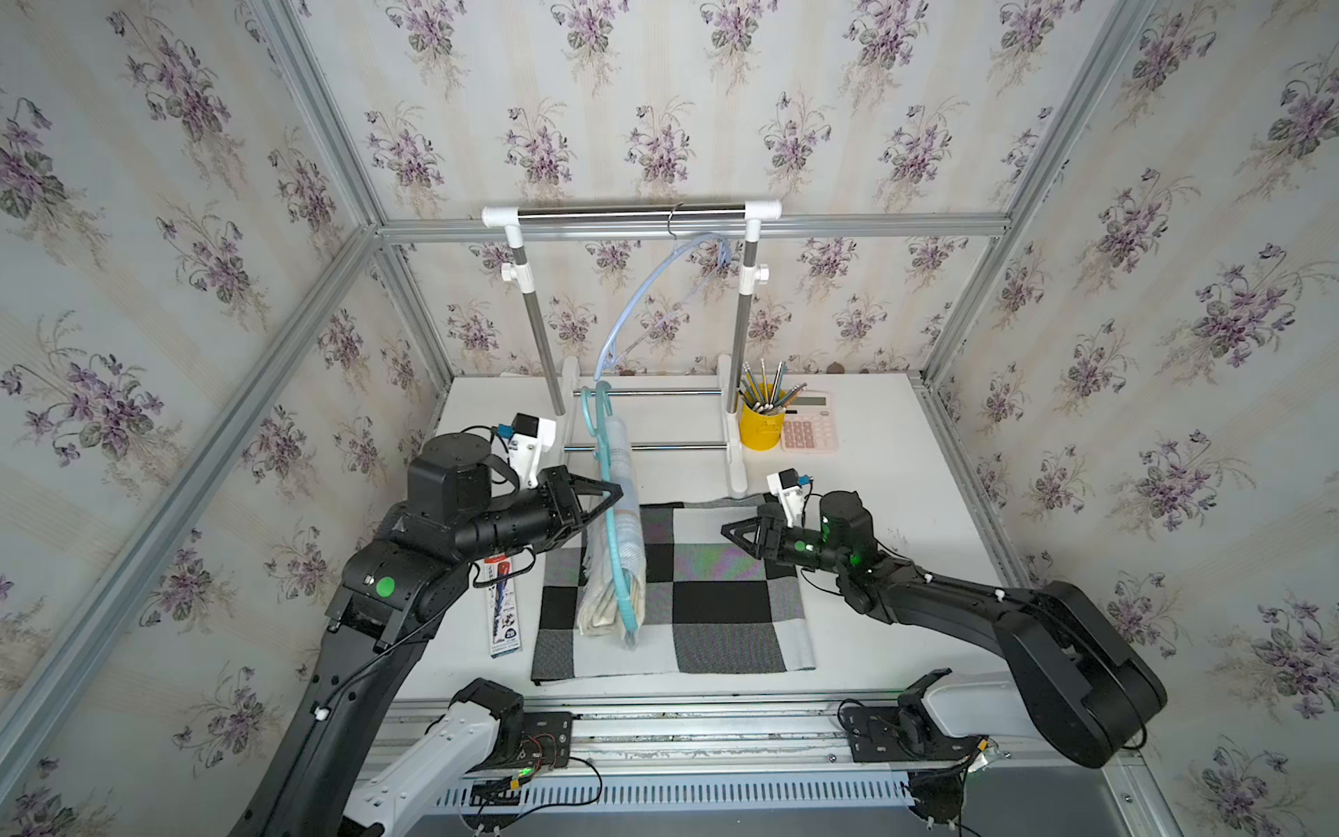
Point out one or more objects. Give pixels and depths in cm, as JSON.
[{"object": "yellow pencil cup", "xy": [757, 431], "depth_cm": 103.7}, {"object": "pencils in cup", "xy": [762, 396], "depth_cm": 106.5}]
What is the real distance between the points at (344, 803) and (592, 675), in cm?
43.6
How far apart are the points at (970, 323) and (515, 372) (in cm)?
106.1
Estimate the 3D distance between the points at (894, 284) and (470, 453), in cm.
98.2
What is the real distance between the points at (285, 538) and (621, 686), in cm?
55.3
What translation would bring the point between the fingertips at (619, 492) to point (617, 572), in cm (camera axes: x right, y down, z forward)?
0.1, 8.6, -3.1
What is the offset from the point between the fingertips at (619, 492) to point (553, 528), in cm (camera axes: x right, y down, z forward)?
-5.9, 2.5, -8.2
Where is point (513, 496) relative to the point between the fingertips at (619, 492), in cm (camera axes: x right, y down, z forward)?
-9.8, -0.7, -8.5
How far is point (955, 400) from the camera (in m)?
1.20
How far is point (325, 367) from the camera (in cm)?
85.3
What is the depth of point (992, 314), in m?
1.06
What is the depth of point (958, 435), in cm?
118.0
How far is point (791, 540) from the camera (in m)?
0.76
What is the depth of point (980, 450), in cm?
110.6
